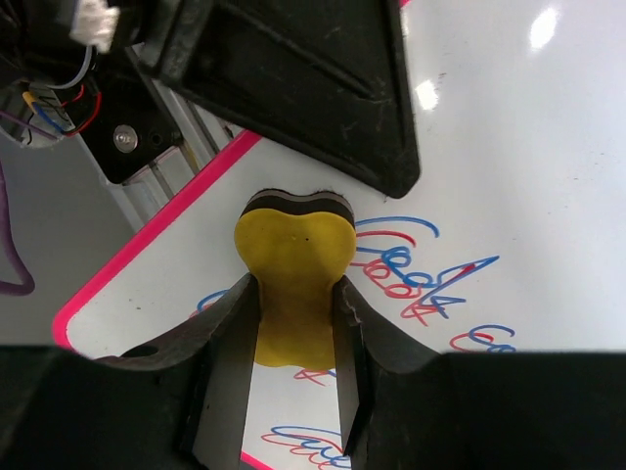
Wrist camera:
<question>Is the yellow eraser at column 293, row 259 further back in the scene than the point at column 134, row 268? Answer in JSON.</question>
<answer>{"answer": false}</answer>
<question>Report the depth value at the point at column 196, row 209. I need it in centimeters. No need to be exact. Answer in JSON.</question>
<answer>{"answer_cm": 14}</answer>
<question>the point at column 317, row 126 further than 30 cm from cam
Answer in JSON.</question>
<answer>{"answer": false}</answer>
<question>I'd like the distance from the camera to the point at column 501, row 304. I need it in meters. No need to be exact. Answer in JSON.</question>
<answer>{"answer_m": 0.17}</answer>
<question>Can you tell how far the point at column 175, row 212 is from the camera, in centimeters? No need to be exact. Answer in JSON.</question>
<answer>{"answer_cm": 14}</answer>
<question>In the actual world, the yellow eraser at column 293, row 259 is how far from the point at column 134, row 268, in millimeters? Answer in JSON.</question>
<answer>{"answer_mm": 72}</answer>
